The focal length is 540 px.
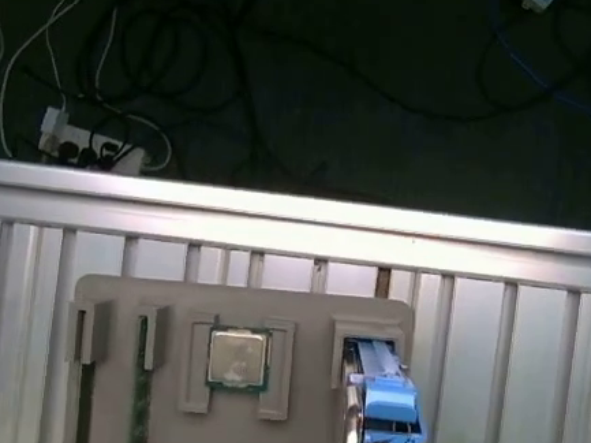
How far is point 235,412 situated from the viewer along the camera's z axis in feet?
1.067

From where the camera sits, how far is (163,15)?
3.938 ft

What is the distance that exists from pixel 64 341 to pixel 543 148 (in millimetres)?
1047

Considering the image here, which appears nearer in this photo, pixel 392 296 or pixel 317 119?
pixel 392 296

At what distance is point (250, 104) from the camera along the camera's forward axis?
116.8 cm

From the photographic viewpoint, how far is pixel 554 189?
110.7cm

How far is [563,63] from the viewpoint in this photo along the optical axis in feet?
3.677

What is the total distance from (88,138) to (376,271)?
99.6cm

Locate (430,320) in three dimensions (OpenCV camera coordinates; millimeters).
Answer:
(84, 61, 327)

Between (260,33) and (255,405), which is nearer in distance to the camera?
(255,405)

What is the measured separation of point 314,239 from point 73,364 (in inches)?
6.46

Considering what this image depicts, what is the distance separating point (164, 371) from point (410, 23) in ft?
3.336

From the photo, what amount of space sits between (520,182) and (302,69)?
520mm

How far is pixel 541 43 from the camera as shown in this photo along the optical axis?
1.126 m

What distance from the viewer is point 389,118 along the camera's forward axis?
1.142 metres

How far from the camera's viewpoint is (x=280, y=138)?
115.7 centimetres

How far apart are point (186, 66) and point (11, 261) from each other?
35.93 inches

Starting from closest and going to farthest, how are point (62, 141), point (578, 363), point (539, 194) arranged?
point (578, 363)
point (539, 194)
point (62, 141)

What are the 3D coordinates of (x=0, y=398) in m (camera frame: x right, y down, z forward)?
(-0.184, 0.111, 0.343)

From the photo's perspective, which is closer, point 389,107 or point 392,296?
point 392,296

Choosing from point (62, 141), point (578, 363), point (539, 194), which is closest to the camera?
point (578, 363)

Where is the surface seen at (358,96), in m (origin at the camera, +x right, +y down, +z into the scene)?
(0.134, -0.263, 1.149)

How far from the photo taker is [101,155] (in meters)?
1.172
